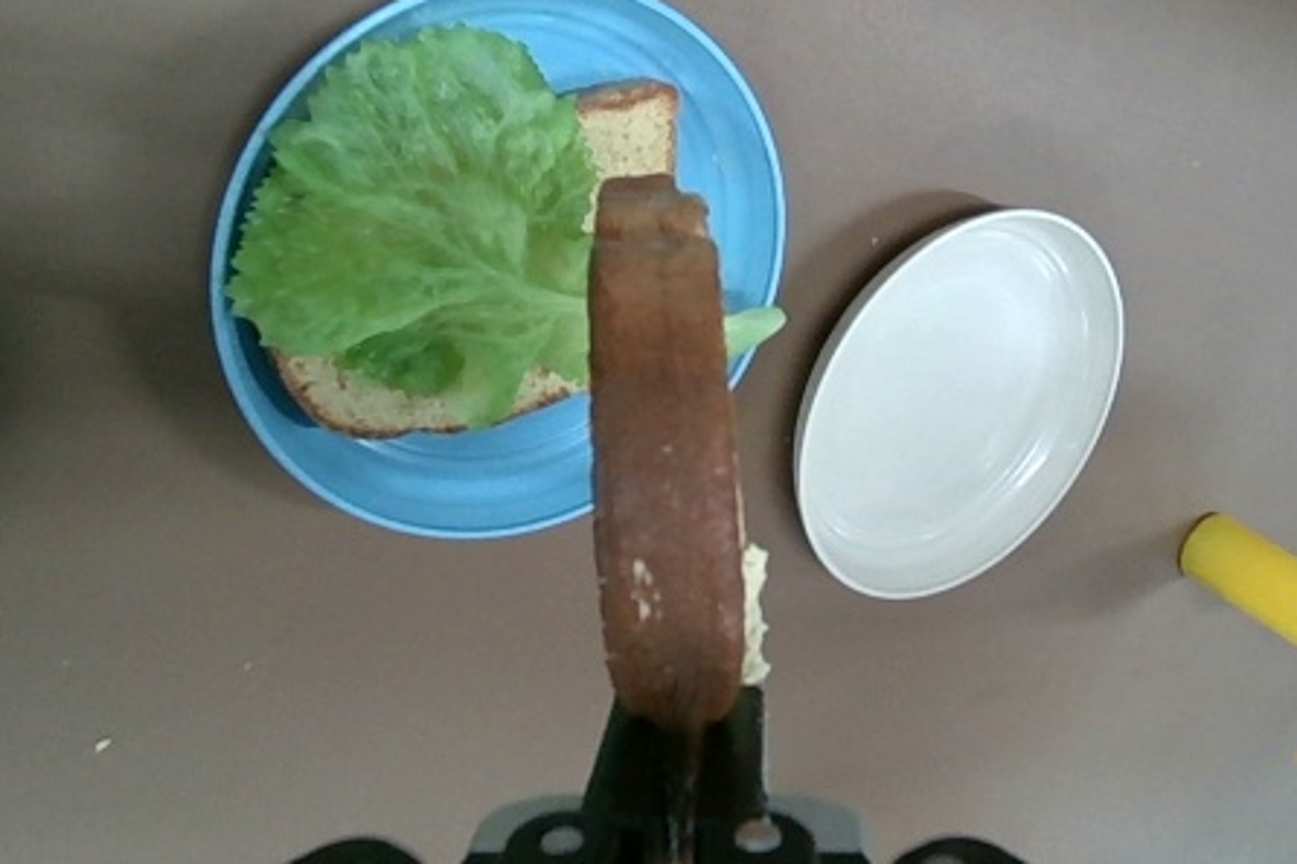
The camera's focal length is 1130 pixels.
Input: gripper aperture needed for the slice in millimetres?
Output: 17 mm.
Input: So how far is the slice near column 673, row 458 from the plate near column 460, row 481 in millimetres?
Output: 286 mm.
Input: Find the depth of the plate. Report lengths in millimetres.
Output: 403 mm.
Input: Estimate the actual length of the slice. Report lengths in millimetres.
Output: 81 mm.
